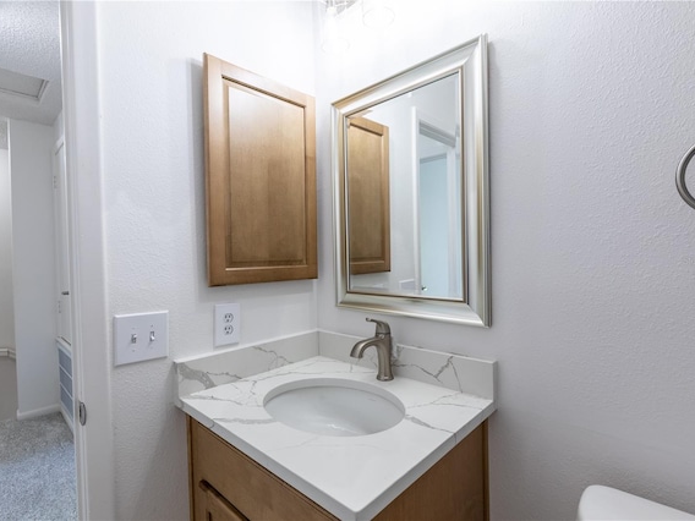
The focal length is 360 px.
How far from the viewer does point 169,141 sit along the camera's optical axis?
968 millimetres

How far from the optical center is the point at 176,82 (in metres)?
0.99

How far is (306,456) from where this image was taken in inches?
26.9

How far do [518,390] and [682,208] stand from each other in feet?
1.69

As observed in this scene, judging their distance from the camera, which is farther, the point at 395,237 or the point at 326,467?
the point at 395,237

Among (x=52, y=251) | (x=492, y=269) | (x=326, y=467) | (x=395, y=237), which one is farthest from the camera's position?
(x=52, y=251)

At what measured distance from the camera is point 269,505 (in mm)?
717

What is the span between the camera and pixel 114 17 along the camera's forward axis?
0.88m

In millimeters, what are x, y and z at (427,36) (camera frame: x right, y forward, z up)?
(228, 1036, 645)

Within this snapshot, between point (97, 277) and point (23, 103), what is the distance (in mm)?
2361

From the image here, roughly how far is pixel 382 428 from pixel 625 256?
0.71 meters

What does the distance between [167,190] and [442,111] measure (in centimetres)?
79

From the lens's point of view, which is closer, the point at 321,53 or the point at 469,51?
the point at 469,51

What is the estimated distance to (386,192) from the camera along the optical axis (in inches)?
46.4

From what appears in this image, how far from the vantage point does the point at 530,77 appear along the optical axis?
0.87 meters

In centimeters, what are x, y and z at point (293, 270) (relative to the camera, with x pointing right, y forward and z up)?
(-19, 123, -4)

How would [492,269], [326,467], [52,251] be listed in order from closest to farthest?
[326,467], [492,269], [52,251]

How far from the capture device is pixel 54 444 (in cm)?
228

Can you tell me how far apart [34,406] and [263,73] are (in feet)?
10.2

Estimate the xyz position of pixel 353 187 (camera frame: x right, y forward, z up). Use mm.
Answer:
(17, 1243, 253)

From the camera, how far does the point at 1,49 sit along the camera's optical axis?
169 cm

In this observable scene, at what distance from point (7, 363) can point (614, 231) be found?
4240mm

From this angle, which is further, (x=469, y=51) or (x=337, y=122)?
(x=337, y=122)
